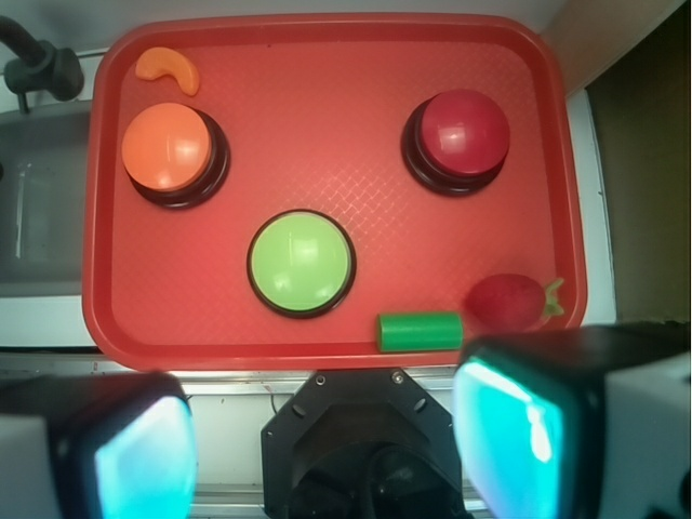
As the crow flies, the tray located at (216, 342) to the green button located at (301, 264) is 0.10 m.
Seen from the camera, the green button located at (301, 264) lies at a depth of 0.26 m.
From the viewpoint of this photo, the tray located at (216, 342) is 0.29 m away.
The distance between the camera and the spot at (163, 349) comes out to 0.28 m.
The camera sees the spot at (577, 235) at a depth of 0.29 m.
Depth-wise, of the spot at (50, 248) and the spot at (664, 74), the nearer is the spot at (664, 74).
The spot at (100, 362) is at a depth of 0.29 m.
